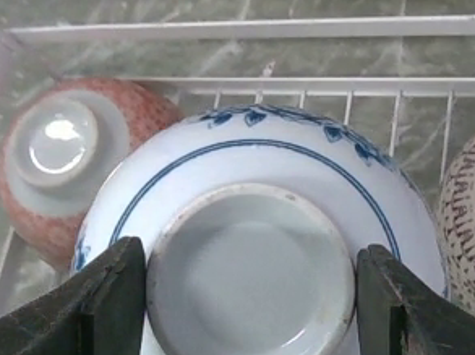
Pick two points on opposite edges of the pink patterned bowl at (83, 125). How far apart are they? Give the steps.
True size ≈ 9.6 cm
Edges: (15, 228), (125, 81)
Size in the image = √((125 - 15)² + (228 - 81)²) = 184 px
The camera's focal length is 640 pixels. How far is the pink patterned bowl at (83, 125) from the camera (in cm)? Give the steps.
Depth = focal length × true size / size in the image = 640 × 9.6 / 184 = 33.4 cm
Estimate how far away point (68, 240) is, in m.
0.323
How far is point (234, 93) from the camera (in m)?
0.402
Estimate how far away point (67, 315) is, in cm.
9.8
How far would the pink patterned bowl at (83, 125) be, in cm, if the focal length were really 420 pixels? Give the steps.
Depth = focal length × true size / size in the image = 420 × 9.6 / 184 = 21.9 cm
